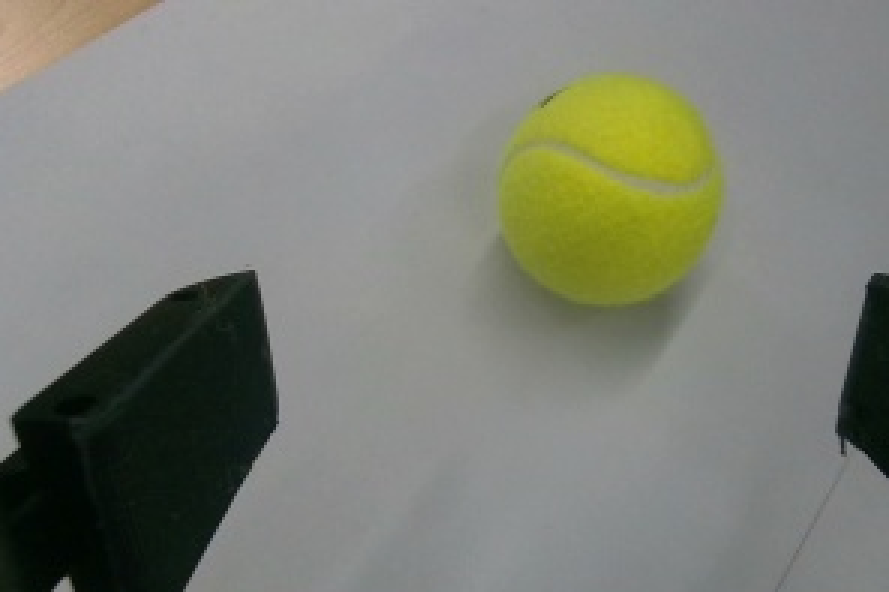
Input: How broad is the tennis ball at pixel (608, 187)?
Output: 6.3cm
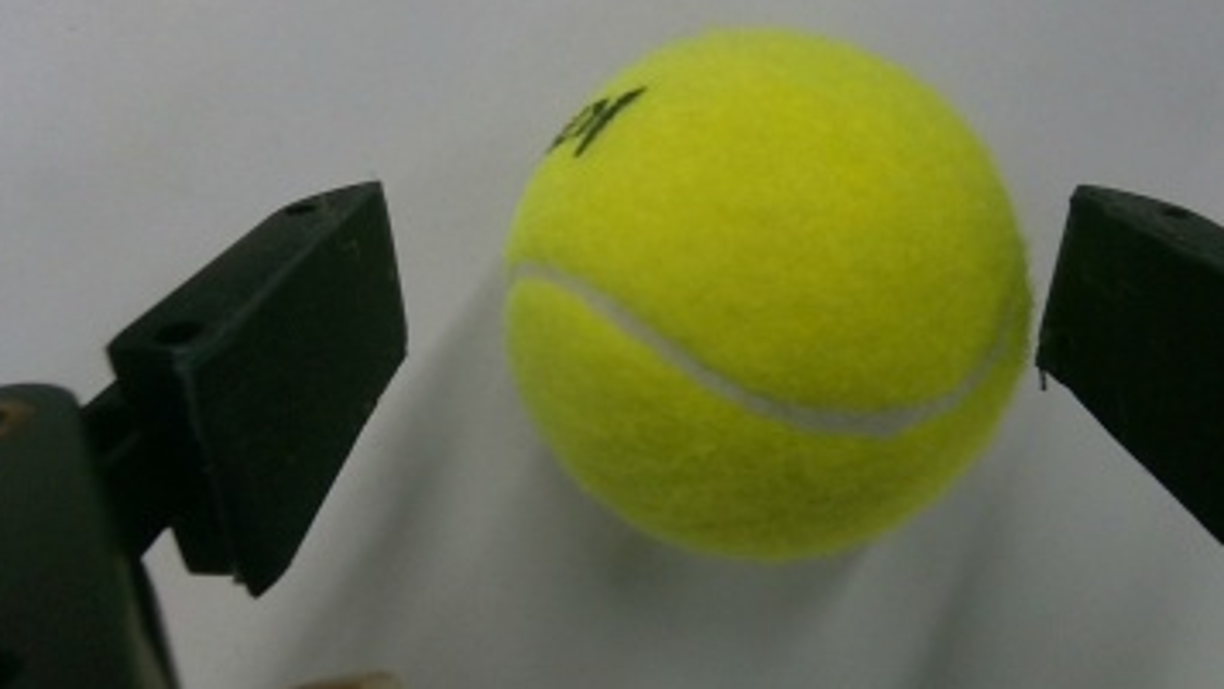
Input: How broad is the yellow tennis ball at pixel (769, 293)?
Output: 5.7cm
